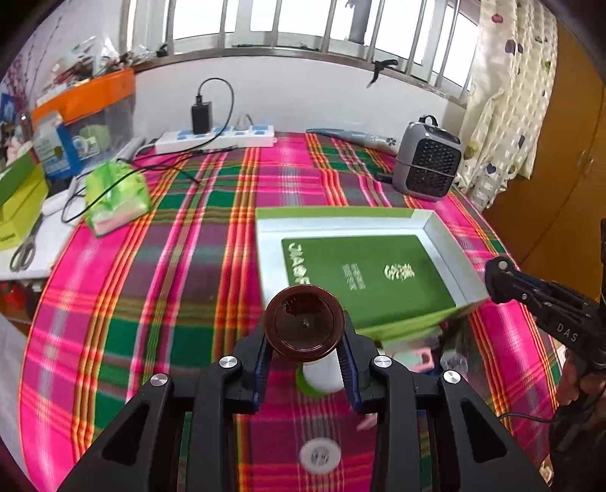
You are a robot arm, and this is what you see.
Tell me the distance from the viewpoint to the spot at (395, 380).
I'd say 0.06 m.
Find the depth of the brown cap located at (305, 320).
0.09 m.
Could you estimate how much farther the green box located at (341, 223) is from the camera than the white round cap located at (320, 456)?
Around 0.16 m, I think.
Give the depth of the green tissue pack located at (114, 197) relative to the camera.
About 0.22 m.
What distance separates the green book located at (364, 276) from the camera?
Roughly 0.24 m.
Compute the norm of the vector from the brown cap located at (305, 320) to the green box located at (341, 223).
That's roughly 0.20 m.
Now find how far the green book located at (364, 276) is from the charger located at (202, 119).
It comes to 0.42 m.
